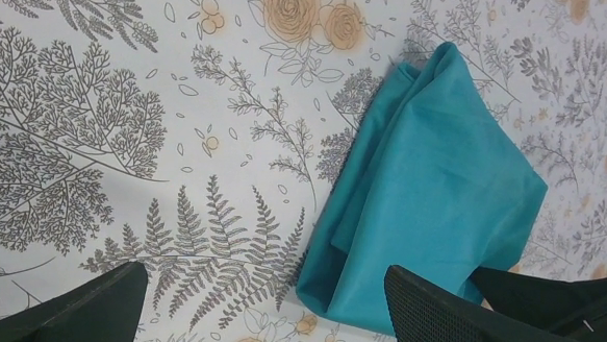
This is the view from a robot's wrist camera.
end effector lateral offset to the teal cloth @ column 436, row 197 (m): 0.134 right
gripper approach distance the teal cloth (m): 0.138
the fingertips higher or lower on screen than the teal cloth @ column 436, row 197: lower
